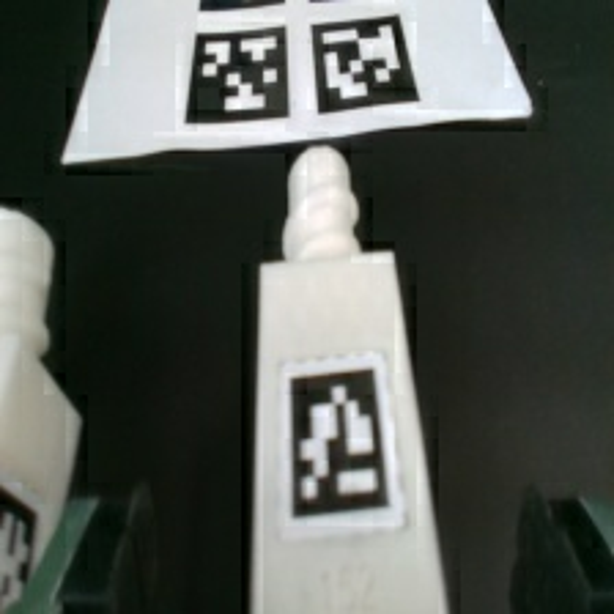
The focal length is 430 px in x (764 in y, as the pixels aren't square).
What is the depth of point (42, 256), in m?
0.13
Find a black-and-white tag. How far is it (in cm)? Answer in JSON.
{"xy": [341, 475], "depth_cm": 8.8}
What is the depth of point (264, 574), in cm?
8.1
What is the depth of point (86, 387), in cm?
14.1
